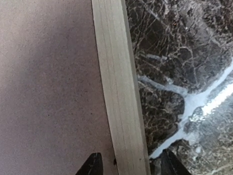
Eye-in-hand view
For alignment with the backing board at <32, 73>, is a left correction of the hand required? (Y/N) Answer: Y.
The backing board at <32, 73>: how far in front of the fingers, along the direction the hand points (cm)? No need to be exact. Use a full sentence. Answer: The fingertips would draw level with the backing board at <32, 73> after a forward move of 4 cm.
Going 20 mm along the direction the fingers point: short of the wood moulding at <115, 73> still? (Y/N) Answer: Y.
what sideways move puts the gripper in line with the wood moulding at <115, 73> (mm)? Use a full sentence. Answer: The arm's lateral step to align the jaws with the wood moulding at <115, 73> is 11 mm to the left.
